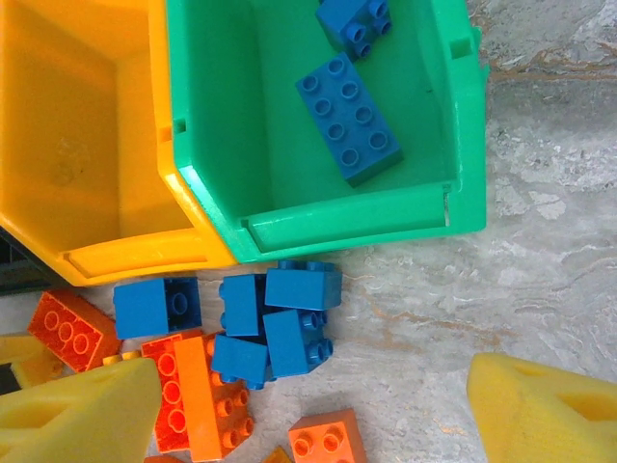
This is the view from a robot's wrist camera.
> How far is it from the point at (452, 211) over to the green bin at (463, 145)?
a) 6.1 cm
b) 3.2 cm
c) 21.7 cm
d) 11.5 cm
b) 3.2 cm
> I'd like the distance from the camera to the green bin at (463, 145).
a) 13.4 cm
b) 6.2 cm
a) 13.4 cm
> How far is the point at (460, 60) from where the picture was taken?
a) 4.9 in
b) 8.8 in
a) 4.9 in
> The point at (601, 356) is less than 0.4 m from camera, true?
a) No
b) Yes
b) Yes
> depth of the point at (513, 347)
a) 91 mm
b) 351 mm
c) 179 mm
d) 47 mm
c) 179 mm
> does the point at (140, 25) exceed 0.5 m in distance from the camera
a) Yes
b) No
b) No
